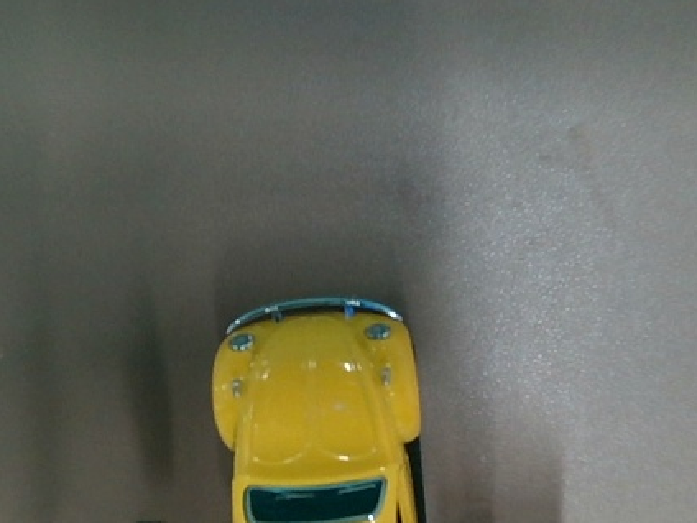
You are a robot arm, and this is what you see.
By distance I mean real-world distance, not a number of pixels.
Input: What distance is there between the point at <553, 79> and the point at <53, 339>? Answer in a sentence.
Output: The point at <553, 79> and the point at <53, 339> sit about 0.144 metres from each other.
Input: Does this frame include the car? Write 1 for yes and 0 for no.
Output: 1
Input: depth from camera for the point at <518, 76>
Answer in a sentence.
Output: From where the picture was taken, the point at <518, 76> is about 0.159 metres away.
